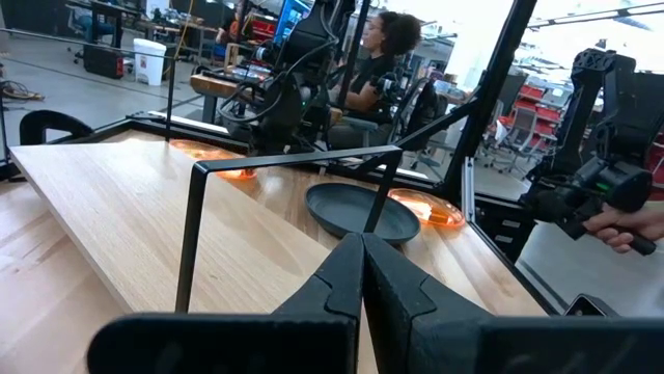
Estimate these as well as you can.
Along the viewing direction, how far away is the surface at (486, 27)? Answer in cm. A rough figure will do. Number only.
414

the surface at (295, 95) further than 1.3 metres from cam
No

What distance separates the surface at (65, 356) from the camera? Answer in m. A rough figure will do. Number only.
0.24

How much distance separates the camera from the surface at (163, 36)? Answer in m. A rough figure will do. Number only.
4.49

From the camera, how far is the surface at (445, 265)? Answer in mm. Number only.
511

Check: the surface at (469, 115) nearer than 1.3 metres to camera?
Yes

